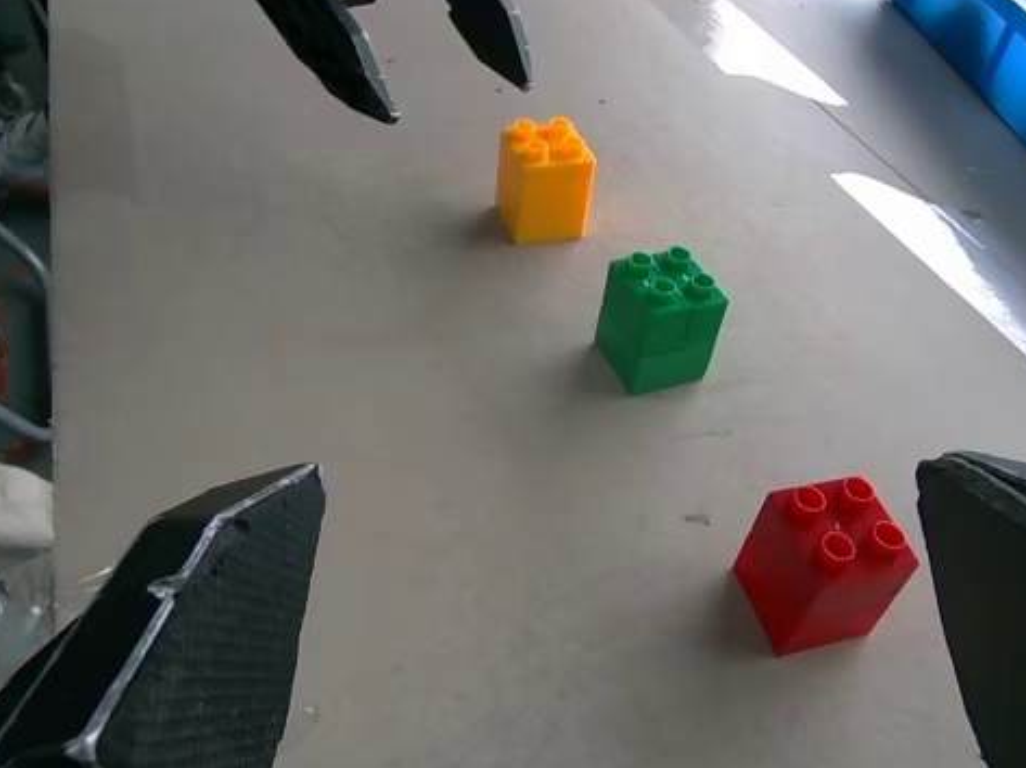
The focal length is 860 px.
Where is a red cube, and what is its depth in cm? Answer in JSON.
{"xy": [827, 560], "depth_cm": 20.8}
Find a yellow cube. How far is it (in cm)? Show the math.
Pixel: (547, 165)
Opposite edges: (546, 122), (546, 239)
Span in the image = 239 - 122 = 117 px
True span ~ 4.5 cm
Depth = focal length * true span / span in the image = 860 * 4.5 / 117 = 33.1 cm
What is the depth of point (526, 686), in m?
0.217
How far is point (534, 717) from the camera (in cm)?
21.2
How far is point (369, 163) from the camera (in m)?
0.371
